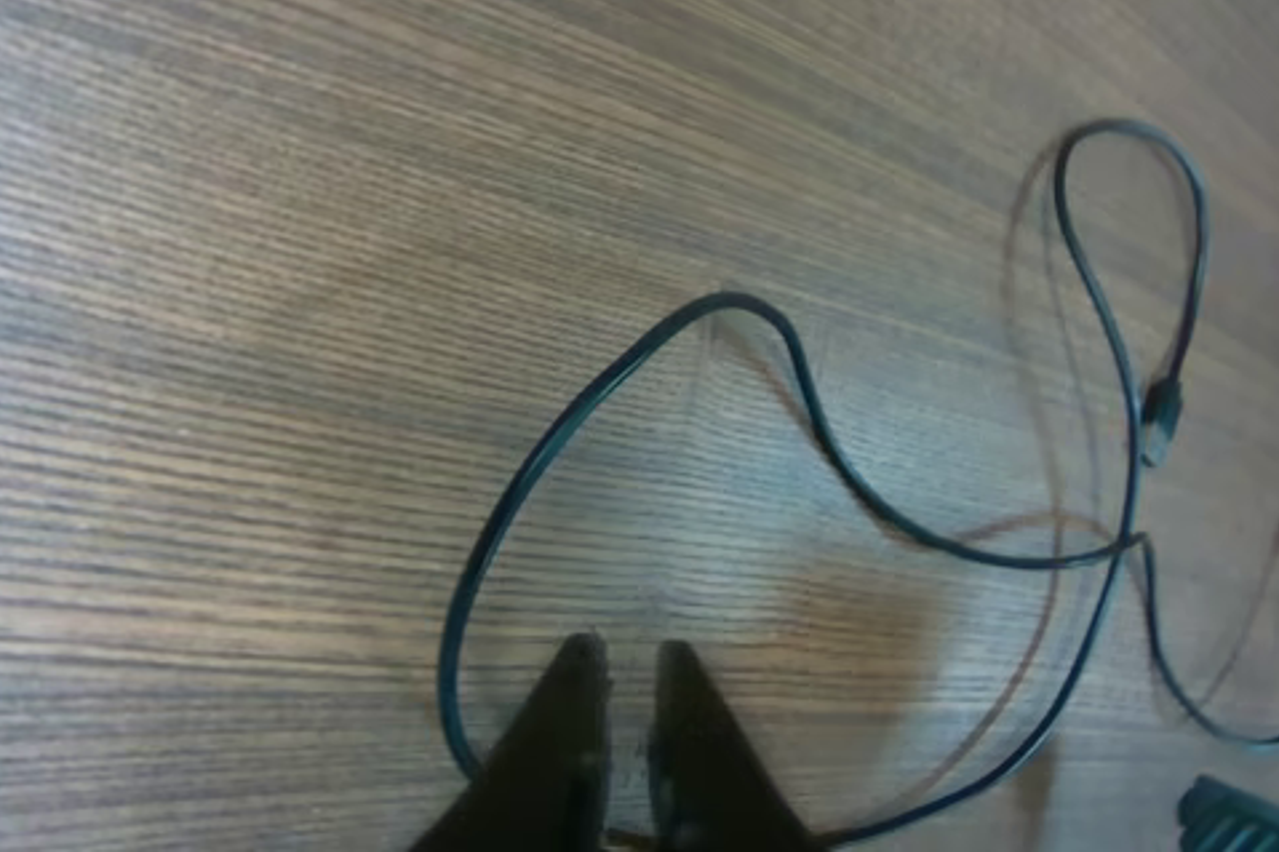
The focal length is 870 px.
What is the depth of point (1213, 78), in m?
0.344
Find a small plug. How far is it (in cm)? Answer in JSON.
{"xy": [1162, 401], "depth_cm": 31.3}
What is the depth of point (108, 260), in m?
0.144
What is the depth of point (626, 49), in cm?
19.9
